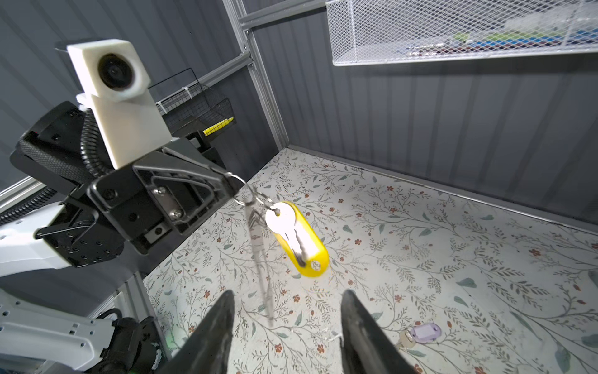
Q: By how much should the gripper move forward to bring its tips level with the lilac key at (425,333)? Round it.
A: 0.16 m.
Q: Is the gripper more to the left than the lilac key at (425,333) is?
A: Yes.
